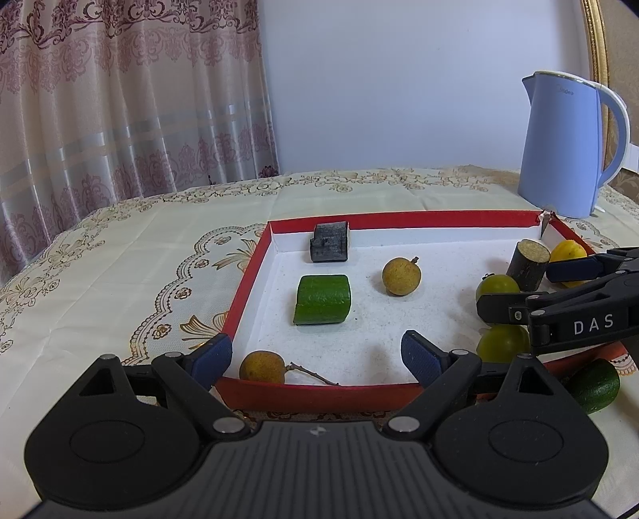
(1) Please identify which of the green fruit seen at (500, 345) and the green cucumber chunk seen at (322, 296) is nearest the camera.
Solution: The green fruit.
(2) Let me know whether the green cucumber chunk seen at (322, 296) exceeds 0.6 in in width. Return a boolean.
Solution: True
